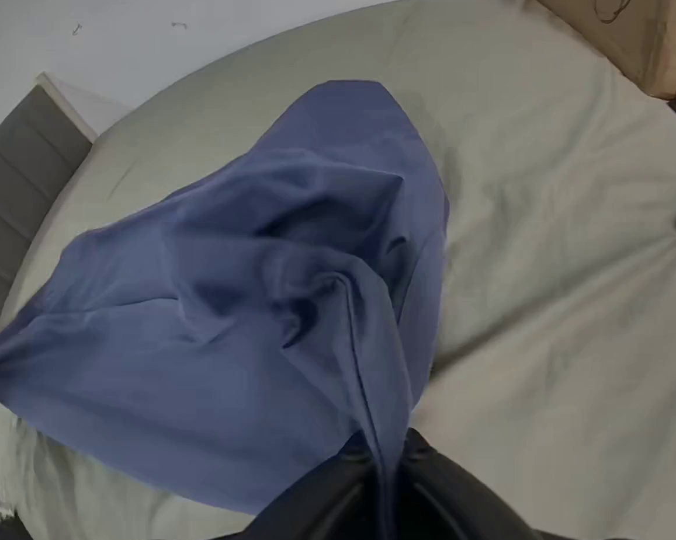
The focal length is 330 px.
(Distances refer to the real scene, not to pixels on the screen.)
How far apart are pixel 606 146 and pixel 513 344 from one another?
23.0cm

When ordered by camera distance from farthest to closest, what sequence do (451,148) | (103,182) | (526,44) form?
(103,182) → (526,44) → (451,148)

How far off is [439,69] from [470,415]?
1.391 ft

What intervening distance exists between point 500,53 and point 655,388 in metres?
0.46

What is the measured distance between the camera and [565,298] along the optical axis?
182mm

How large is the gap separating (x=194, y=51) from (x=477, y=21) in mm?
801

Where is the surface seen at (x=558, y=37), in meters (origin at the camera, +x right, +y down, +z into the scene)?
(0.341, -0.399, 0.376)

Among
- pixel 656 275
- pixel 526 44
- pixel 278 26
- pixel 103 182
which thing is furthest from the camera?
pixel 278 26

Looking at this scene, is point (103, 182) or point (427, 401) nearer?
point (427, 401)

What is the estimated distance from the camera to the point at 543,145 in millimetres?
257

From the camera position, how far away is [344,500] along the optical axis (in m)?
0.07

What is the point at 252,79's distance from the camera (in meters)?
0.59

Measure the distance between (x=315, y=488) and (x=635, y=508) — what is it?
7.50 inches

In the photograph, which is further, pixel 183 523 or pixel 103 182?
pixel 103 182

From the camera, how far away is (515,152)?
262 millimetres

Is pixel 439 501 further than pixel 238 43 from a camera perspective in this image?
No

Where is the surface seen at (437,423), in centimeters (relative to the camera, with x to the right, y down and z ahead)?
(5.6, 8.9, 17.3)

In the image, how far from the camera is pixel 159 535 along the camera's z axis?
0.19 m

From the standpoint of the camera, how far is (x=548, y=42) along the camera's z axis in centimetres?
37.0

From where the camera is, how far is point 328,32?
2.078 ft

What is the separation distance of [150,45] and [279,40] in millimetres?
449

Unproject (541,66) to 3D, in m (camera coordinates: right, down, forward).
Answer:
(0.258, -0.282, 0.333)

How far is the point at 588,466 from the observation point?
126 mm
